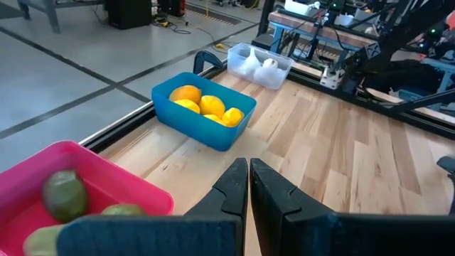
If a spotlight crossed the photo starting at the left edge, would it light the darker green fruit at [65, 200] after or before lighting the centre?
before

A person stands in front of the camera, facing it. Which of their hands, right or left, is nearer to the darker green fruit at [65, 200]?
right

